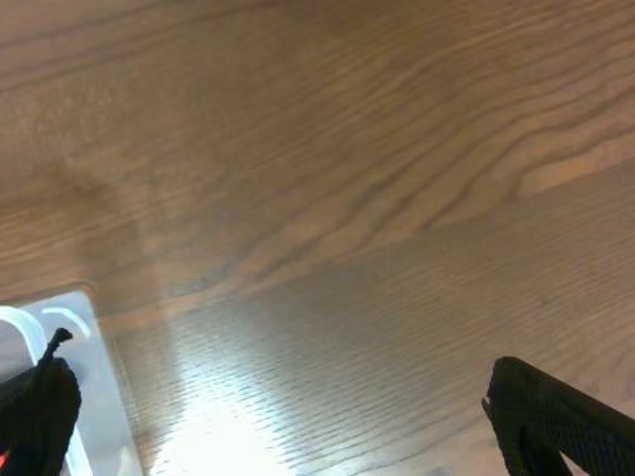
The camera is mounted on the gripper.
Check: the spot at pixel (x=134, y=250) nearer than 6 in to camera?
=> no
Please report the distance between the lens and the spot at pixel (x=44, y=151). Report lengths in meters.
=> The spot at pixel (x=44, y=151) sits about 0.294 m away.
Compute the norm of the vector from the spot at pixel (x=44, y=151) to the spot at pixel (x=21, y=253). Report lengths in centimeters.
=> About 7.7 cm apart.
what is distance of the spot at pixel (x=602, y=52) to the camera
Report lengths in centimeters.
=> About 33.4 cm from the camera.
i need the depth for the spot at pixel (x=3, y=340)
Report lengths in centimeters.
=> About 30.0 cm from the camera.
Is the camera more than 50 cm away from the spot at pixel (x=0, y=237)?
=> no
